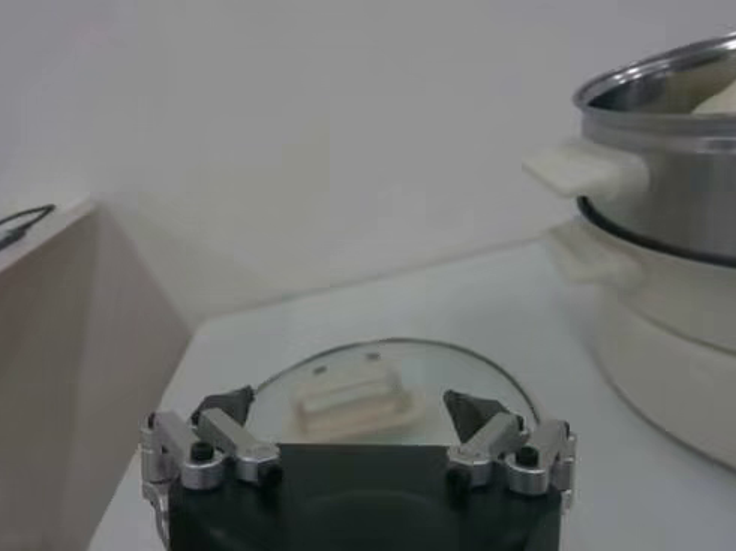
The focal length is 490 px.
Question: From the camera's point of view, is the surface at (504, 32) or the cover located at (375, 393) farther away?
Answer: The surface at (504, 32).

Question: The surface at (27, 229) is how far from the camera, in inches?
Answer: 18.8 inches, roughly.

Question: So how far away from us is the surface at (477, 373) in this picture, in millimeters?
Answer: I'd estimate 448 millimeters.

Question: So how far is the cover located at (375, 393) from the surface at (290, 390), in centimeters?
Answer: About 13.6 centimeters apart.

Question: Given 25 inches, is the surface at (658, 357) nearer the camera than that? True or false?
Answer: true

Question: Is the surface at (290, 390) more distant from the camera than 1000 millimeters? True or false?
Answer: false

